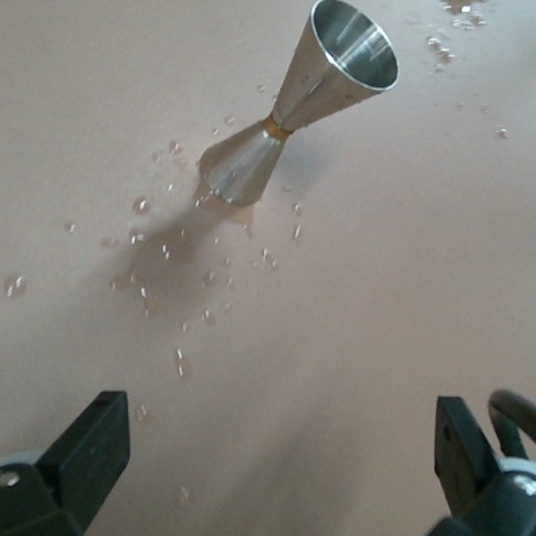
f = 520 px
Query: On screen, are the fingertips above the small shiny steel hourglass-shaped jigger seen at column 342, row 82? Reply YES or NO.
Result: NO.
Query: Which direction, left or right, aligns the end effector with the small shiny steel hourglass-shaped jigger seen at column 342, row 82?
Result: Right.
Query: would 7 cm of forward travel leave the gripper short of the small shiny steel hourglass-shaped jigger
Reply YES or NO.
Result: NO.
